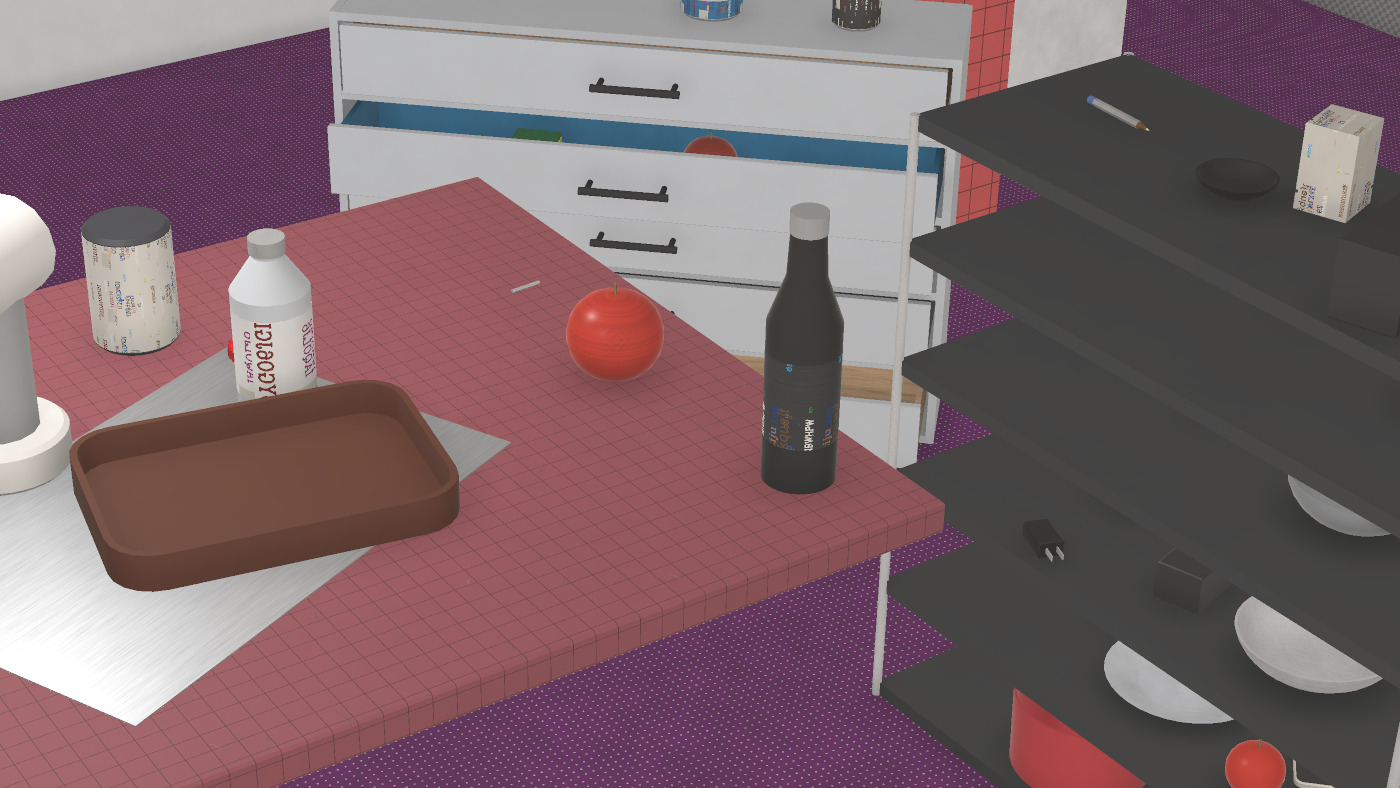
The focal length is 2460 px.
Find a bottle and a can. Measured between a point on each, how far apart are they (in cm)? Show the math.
Bottle: pixel (803, 364), depth ≈ 186.8 cm
Can: pixel (131, 280), depth ≈ 206.0 cm
Gap in the image plane ≈ 56.0 cm
Depth gap = 206.0 − 186.8 = 19.2 cm
Total distance = √(gap in the image plane² + depth gap²) = √(56.0² + 19.2²) = 59.2 cm
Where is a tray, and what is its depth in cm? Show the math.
Location: (261, 484)
Edges: (85, 518), (443, 447)
Span in pixels = √((443 − 85)² + (518 − 447)²) = 365 px
Physical span ≈ 27.7 cm
Depth = focal length × physical span / span in pixels = 2460 × 27.7 / 365 = 186.7 cm
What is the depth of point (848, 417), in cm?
341.5
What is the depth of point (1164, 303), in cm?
258.2
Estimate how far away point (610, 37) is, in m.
3.301
